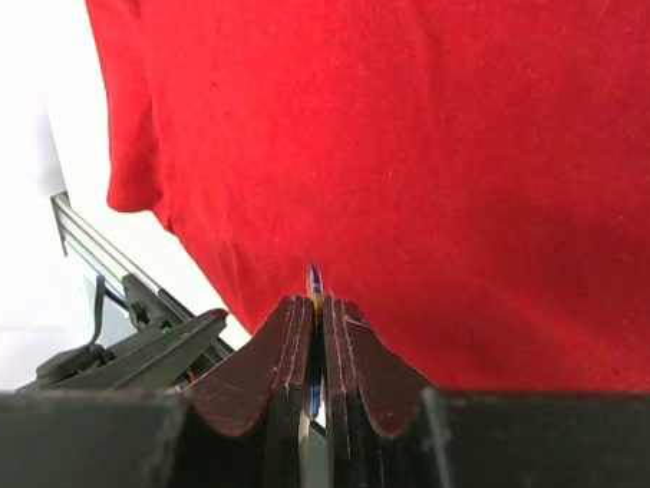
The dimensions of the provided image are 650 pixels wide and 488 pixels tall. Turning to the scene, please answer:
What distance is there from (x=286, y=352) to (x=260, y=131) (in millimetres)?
243

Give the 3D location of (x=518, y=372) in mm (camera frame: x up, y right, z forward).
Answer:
(-56, 85, 252)

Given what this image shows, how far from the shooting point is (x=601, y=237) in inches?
7.77

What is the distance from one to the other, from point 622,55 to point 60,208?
0.665 m

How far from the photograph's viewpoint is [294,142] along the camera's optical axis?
0.997ft

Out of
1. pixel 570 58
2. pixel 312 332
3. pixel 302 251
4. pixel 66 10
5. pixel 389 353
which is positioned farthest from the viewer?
pixel 66 10

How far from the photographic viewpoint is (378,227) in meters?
0.282

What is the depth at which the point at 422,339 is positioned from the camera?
0.291m

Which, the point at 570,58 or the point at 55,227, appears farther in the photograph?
the point at 55,227

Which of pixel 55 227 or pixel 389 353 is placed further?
pixel 55 227

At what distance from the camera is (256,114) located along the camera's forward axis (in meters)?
0.320

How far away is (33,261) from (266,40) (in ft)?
1.871

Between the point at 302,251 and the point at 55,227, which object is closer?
the point at 302,251

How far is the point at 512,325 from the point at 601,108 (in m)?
0.101

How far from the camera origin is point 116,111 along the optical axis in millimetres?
434

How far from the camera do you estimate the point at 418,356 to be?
0.979ft

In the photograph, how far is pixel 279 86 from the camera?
29.5 centimetres

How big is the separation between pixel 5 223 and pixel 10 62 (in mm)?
194

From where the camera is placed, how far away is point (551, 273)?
0.719ft

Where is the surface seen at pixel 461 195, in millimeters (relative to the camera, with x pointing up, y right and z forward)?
(20, 57, 236)

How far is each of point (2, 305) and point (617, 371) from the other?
0.729 meters

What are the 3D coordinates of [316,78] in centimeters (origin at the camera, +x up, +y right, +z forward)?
(8.1, -0.4, 27.2)

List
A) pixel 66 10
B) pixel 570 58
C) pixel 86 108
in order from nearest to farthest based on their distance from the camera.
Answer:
pixel 570 58 → pixel 66 10 → pixel 86 108
